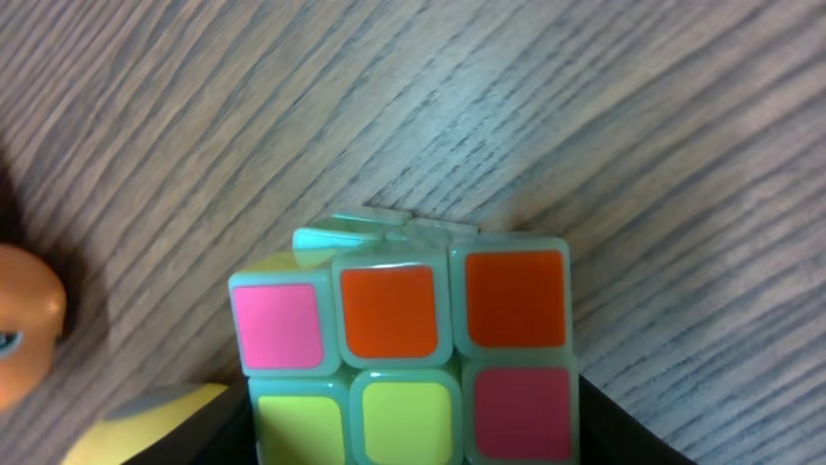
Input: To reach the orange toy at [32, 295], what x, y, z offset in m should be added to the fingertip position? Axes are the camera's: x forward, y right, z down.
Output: (0.037, -0.119, -0.014)
